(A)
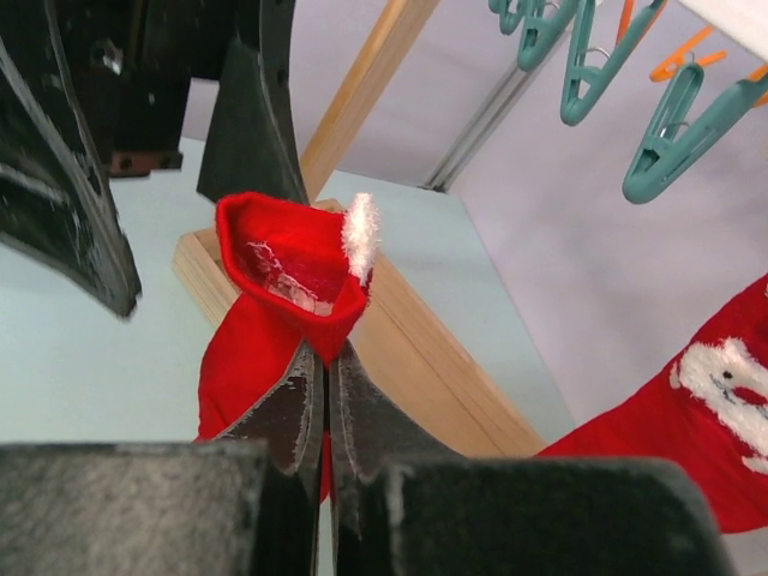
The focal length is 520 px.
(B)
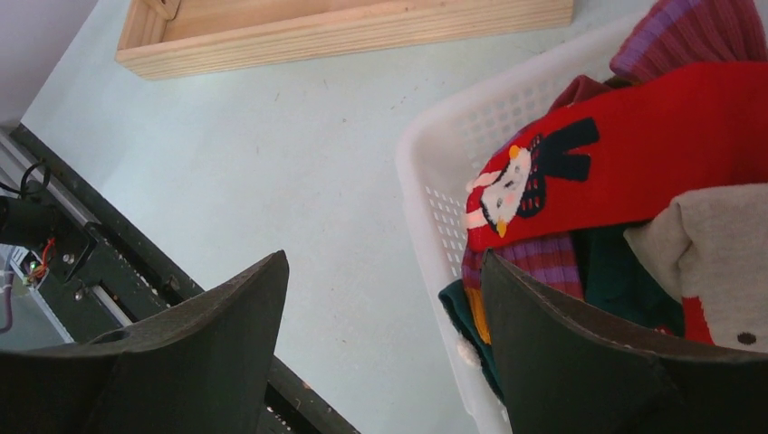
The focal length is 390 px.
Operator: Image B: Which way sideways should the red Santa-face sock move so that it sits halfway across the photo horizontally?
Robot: Left
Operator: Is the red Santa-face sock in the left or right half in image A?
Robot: Right
